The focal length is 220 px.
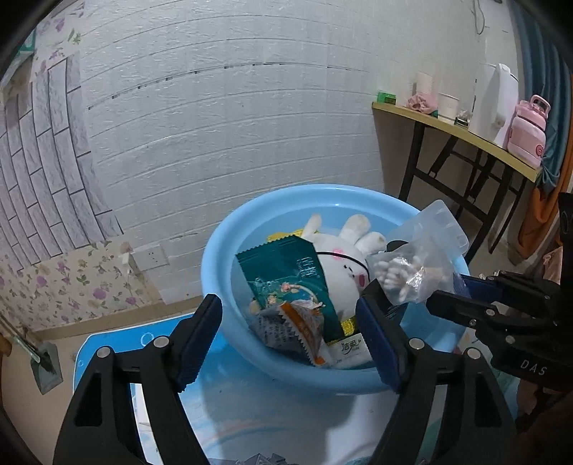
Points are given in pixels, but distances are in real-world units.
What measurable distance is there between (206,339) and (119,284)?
0.817 m

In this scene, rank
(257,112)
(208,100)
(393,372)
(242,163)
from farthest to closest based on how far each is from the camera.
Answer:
(242,163), (257,112), (208,100), (393,372)

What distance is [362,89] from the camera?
1.882 ft

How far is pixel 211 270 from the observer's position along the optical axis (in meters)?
0.170

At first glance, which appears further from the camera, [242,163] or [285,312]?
[242,163]

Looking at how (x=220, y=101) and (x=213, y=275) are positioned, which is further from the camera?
(x=220, y=101)

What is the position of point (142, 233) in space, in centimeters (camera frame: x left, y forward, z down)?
(45.1, 57.6, -1.8)

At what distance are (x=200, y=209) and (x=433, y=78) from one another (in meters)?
1.116

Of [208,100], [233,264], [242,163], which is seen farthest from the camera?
[242,163]

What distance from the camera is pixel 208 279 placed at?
16.1 cm

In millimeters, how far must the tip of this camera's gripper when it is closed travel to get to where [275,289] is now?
15

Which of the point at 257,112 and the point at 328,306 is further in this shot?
the point at 257,112

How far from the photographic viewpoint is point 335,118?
61.2cm

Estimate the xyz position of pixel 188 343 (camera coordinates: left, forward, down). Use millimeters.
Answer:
(37, 69, 39)

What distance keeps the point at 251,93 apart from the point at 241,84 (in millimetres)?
38

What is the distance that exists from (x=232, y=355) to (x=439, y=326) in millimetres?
197

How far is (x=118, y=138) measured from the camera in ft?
1.277

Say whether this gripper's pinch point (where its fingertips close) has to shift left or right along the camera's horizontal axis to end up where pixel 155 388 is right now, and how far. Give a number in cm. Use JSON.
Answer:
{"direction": "left", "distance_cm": 3.9}

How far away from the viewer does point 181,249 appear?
673 mm

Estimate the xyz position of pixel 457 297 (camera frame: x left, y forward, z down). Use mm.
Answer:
(-110, 108, 37)

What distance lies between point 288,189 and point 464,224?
1694mm

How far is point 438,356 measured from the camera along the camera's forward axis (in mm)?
60

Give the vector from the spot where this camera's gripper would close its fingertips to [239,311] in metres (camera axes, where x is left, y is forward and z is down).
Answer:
(0.038, 0.036, 0.023)

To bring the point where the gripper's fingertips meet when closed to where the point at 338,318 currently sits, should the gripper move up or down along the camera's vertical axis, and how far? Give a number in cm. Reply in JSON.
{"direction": "down", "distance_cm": 2.2}

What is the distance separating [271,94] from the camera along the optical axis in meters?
0.500

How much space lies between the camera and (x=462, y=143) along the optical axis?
0.630 m

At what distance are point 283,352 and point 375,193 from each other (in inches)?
9.12
